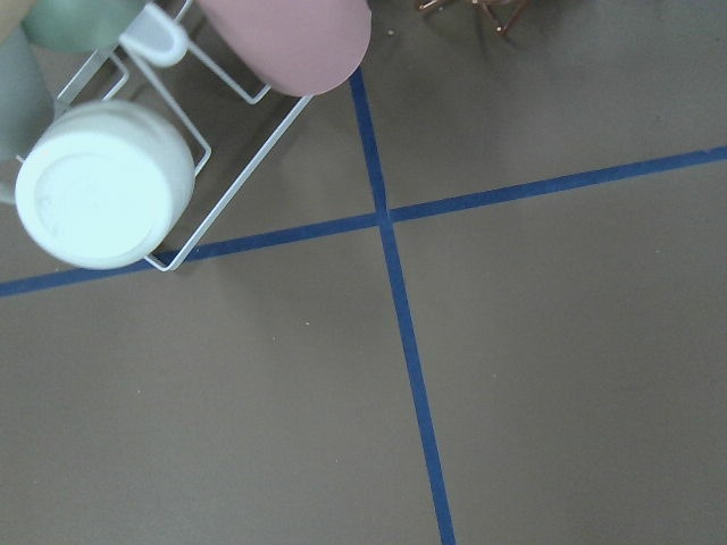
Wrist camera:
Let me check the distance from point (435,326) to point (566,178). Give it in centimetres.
14 cm
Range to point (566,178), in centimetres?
37 cm
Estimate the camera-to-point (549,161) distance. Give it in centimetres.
37 cm
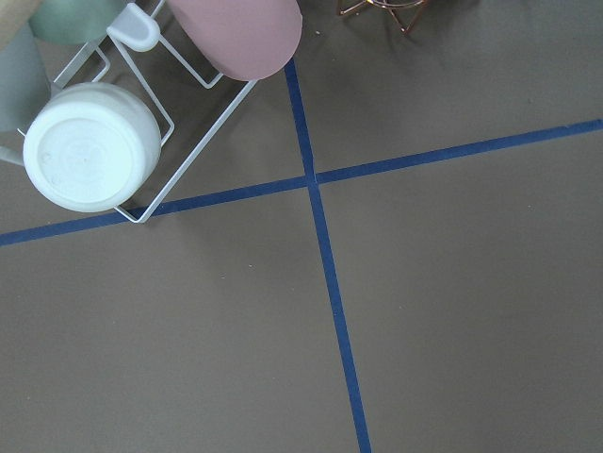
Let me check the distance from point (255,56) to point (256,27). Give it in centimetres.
3 cm
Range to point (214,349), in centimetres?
38 cm
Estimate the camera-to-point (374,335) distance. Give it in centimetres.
39 cm
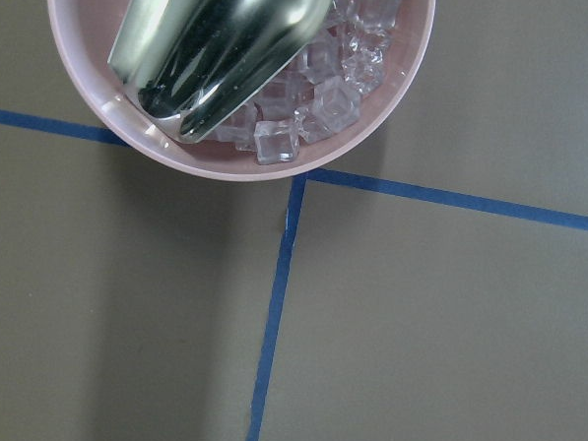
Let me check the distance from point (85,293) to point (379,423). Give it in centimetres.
24 cm
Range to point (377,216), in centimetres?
34 cm
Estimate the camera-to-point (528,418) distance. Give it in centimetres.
34 cm
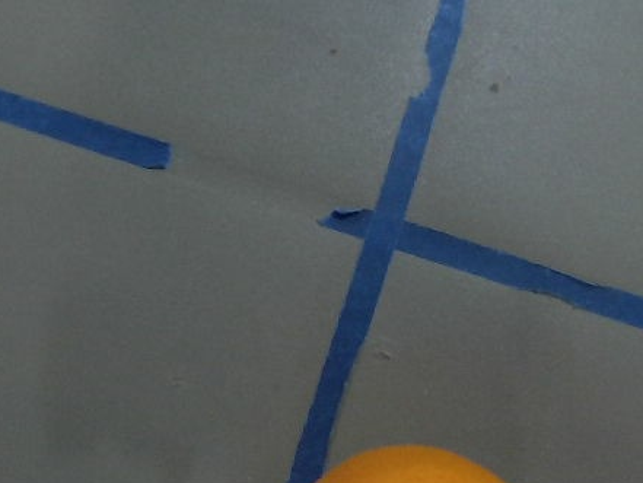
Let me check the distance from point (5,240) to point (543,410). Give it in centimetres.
17 cm
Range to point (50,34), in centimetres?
22 cm
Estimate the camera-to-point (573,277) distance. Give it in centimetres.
21 cm
